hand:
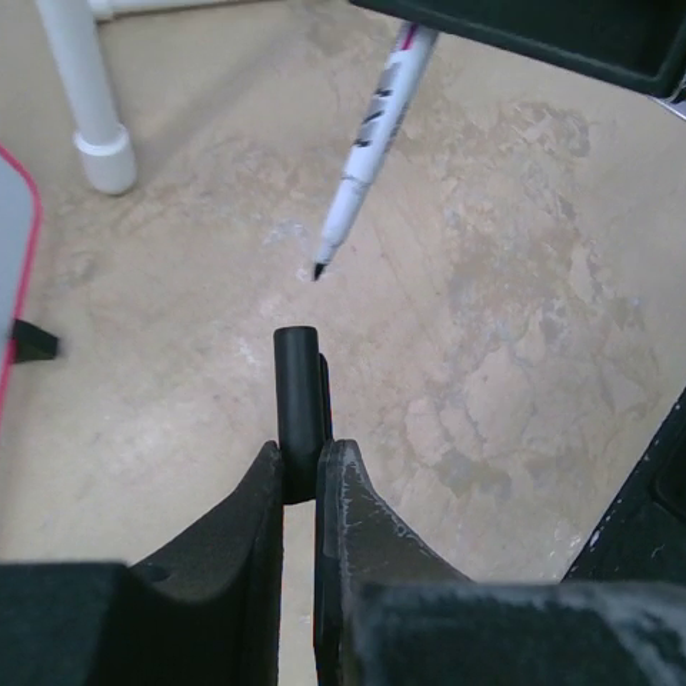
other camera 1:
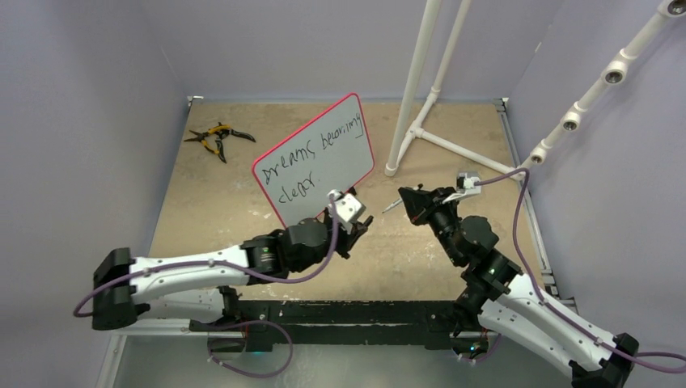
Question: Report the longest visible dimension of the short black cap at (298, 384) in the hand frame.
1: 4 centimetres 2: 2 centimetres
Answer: 1: 4 centimetres

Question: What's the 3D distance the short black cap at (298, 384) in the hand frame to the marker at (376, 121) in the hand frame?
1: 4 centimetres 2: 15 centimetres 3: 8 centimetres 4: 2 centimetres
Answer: 3: 8 centimetres

